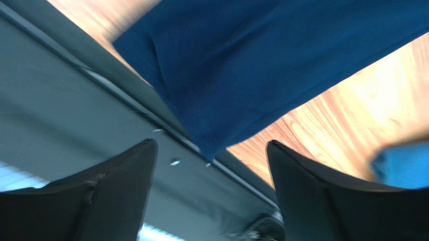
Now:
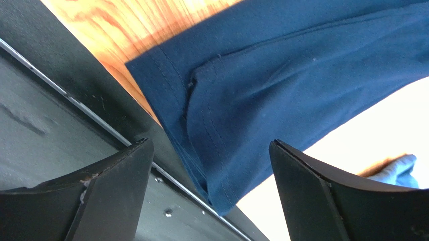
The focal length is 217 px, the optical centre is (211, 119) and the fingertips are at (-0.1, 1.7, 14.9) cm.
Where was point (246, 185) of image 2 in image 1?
[229, 133]
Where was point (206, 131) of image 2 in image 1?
[183, 86]
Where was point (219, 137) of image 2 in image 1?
[193, 91]
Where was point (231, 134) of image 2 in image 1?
[205, 87]
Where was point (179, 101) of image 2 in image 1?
[152, 64]
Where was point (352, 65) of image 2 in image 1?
[333, 12]
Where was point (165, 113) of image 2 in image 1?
[146, 74]
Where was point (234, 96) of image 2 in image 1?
[199, 55]
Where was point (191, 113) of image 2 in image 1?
[163, 73]
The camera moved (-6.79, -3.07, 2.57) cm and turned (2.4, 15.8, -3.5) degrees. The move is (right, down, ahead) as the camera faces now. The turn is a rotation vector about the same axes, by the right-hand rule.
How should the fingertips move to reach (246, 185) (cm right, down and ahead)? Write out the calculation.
Same point in image 1: (229, 133)
Lens distortion: small
Corrected for the turn = (229, 133) rotated by (-2.4, -15.8, 3.5) degrees = (167, 142)
Shift in x = 167 - 246 = -79 px
Pixels from centre = 167 - 211 = -44 px
Depth = (focal length × move right - pixels from centre × move ahead) / shift = (217 × (-6.79) - (-44) × 2.57) / (-79) = (-1473.43 - (-113.08)) / (-79) = -1360.35 / (-79) = 17.2 cm
Right of the camera = (x - centre x) × depth / focal length = (246 - 211) × 17.2 / 217 = 2.8 cm
Down from the camera = (y - centre y) × depth / focal length = (185 - 119) × 17.2 / 217 = 5.2 cm
Offset = (right, down, depth) - fingertips = (2.8, 5.2, 17.2) - (-0.1, 1.7, 14.9) = (2.9, 3.5, 2.3) cm
If I closed now, would that point be between the fingertips? no
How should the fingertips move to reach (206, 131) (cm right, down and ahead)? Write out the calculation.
Same point in image 1: (183, 86)
Lens distortion: small
Corrected for the turn = (183, 86) rotated by (-2.4, -15.8, 3.5) degrees = (121, 89)
Shift in x = 121 - 206 = -85 px
Pixels from centre = 121 - 211 = -90 px
Depth = (focal length × move right - pixels from centre × move ahead) / shift = (217 × (-6.79) - (-90) × 2.57) / (-85) = (-1473.43 - (-231.3)) / (-85) = -1242.13 / (-85) = 14.6 cm
Right of the camera = (x - centre x) × depth / focal length = (206 - 211) × 14.6 / 217 = -0.3 cm
Down from the camera = (y - centre y) × depth / focal length = (131 - 119) × 14.6 / 217 = 0.8 cm
Offset = (right, down, depth) - fingertips = (-0.3, 0.8, 14.6) - (-0.1, 1.7, 14.9) = (-0.2, -0.9, -0.3) cm
If I closed now, would that point be between the fingertips? yes
